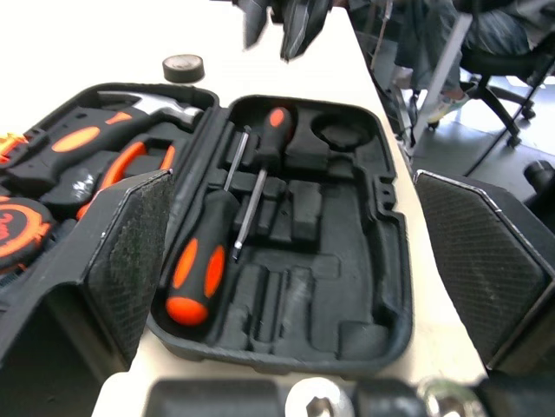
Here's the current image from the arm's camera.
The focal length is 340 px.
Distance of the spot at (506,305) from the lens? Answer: 6.2 centimetres.
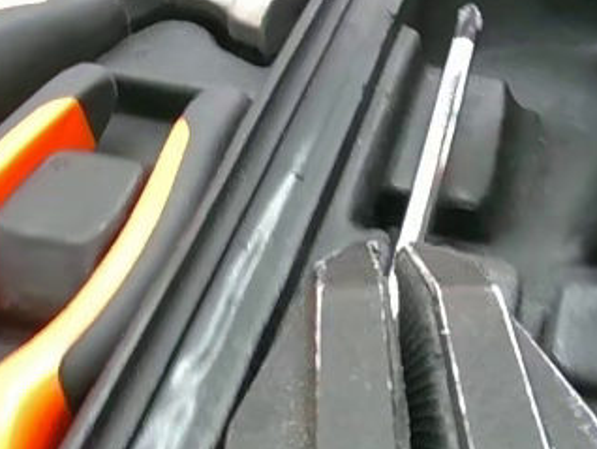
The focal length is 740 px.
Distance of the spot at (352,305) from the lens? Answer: 7.4 centimetres.
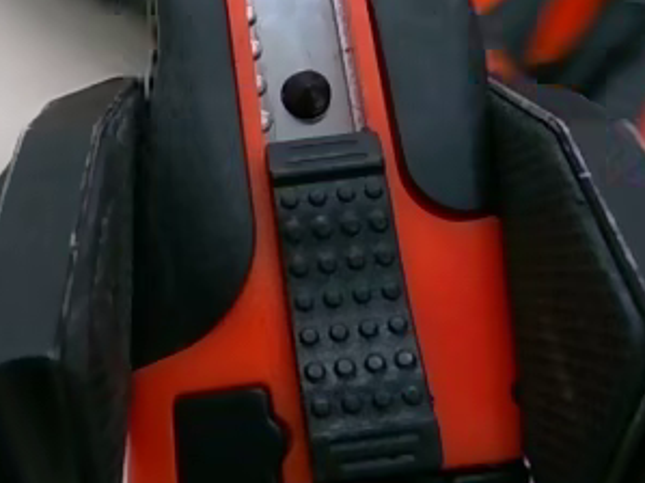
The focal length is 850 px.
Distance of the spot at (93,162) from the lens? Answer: 6.4 centimetres.
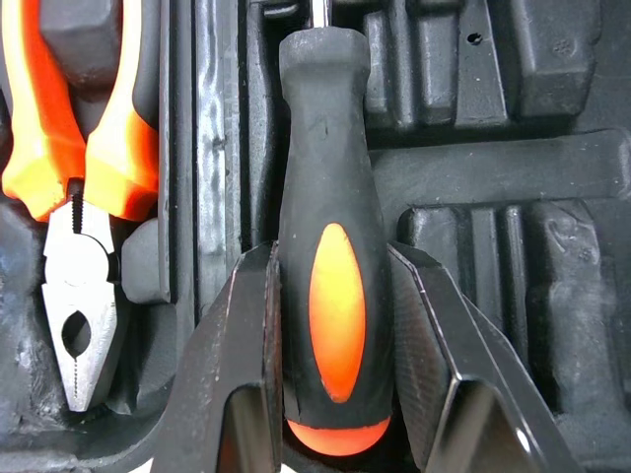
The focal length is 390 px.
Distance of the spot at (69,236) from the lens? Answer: 11.2 centimetres.
